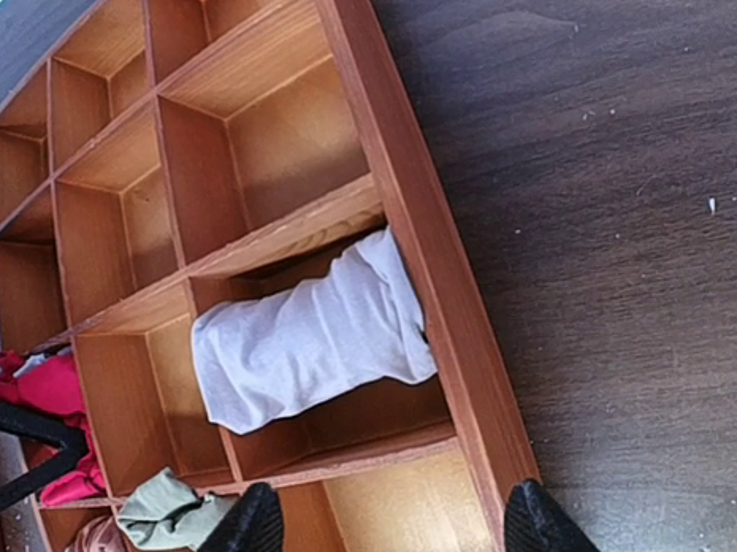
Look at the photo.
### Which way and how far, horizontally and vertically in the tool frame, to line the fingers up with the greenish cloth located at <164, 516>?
3.4 inches left; 3.5 inches down

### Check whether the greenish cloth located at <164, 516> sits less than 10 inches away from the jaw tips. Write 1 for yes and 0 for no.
1

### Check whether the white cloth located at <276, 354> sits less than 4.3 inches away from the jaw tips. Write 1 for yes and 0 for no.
1

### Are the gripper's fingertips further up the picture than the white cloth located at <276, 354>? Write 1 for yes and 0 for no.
0

